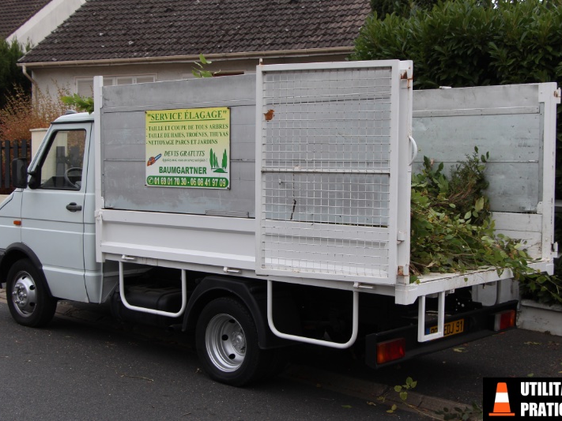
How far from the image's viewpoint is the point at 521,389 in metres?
5.45

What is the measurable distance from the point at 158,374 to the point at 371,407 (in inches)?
77.5

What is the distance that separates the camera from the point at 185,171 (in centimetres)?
620

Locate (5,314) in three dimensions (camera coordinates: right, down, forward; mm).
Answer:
(-3331, 1260, 8663)

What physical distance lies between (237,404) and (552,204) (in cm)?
311

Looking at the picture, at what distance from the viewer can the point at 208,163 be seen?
19.8ft

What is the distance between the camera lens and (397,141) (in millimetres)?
4822

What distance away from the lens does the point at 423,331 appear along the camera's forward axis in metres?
5.01

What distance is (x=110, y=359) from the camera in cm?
685

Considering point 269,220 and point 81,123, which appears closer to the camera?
point 269,220

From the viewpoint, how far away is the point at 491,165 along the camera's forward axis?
644 centimetres

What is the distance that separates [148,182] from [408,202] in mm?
2653

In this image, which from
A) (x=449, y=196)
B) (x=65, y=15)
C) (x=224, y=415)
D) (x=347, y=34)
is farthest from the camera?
(x=65, y=15)

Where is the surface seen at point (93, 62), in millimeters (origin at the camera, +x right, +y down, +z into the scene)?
(-4471, -3547, 17128)

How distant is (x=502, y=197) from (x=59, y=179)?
438 centimetres

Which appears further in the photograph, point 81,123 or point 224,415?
point 81,123

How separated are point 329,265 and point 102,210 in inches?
105

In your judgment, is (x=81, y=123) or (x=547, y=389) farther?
(x=81, y=123)

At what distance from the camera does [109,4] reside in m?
19.6

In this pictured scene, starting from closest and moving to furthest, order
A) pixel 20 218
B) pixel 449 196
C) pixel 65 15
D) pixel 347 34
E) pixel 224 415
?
pixel 224 415 → pixel 449 196 → pixel 20 218 → pixel 347 34 → pixel 65 15

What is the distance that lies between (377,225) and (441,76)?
11.9 ft

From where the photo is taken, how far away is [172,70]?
16774mm

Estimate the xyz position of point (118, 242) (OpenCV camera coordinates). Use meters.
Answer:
(-1.52, 0.30, 6.75)
